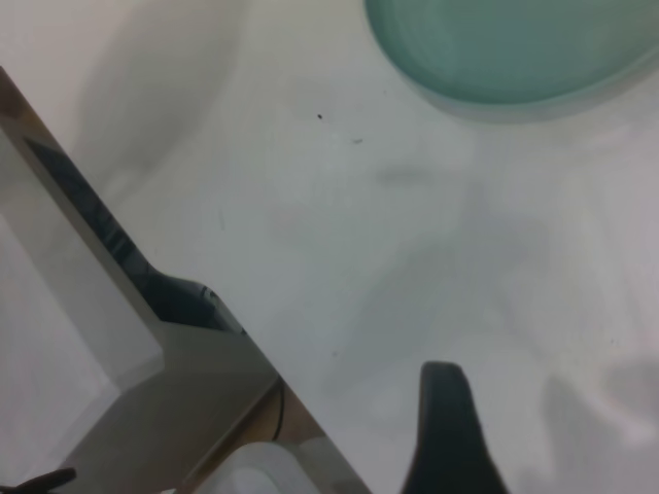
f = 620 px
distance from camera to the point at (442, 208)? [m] Close to 0.362 m.
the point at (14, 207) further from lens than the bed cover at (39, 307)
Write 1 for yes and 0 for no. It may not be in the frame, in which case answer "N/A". N/A
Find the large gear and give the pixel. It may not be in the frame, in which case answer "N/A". N/A
